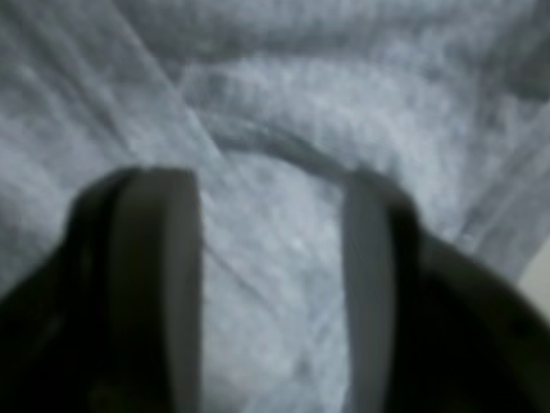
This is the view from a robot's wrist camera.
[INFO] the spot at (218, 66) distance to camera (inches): 7.9
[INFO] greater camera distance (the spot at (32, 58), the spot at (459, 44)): spot at (459, 44)
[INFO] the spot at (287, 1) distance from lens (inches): 7.9
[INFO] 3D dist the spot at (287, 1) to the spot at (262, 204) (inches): 2.2
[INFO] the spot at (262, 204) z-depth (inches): 8.1
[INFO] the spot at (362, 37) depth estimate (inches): 8.4
